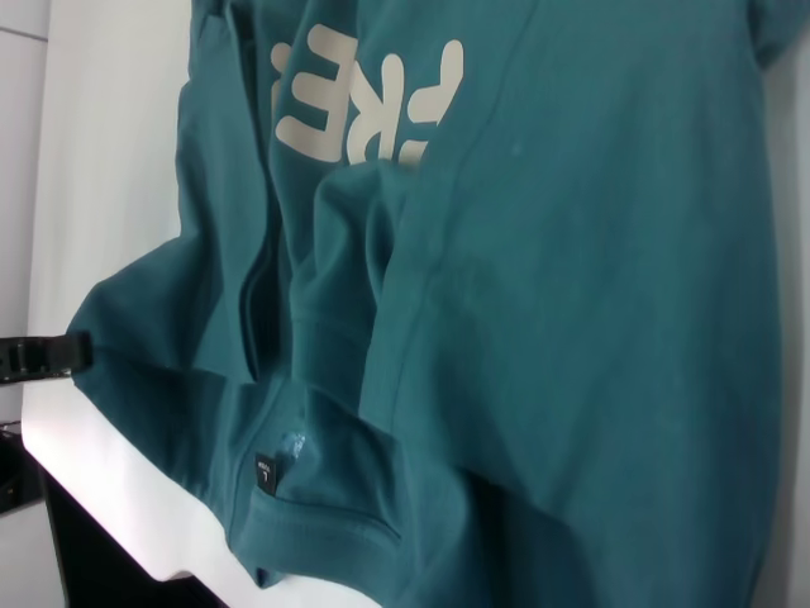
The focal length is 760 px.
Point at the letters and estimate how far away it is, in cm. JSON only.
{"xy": [367, 100], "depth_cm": 31.9}
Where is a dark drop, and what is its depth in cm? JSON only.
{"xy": [113, 583], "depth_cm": 67.3}
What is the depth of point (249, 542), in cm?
31.4
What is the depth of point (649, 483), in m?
0.20
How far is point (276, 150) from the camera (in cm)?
34.2
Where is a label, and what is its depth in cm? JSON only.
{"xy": [265, 474], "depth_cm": 31.1}
